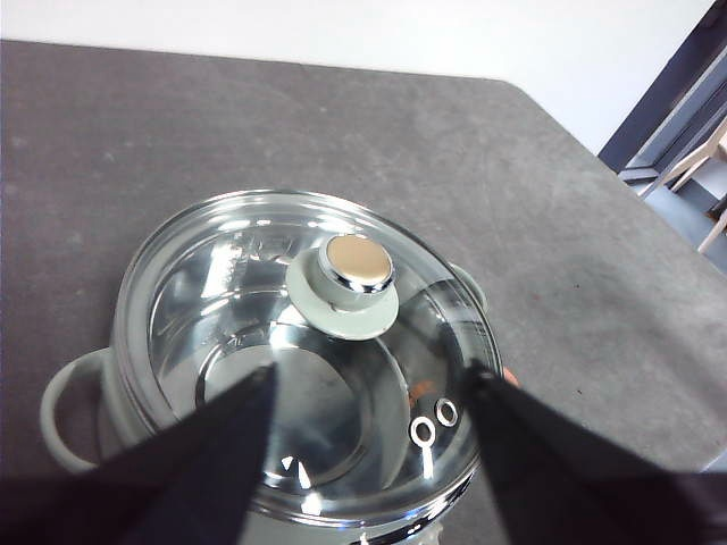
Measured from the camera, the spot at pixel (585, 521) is 0.08 meters away.
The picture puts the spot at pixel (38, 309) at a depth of 0.40 meters.
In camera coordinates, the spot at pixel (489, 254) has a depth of 0.67 meters.
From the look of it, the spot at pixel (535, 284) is 0.66 meters from the camera.
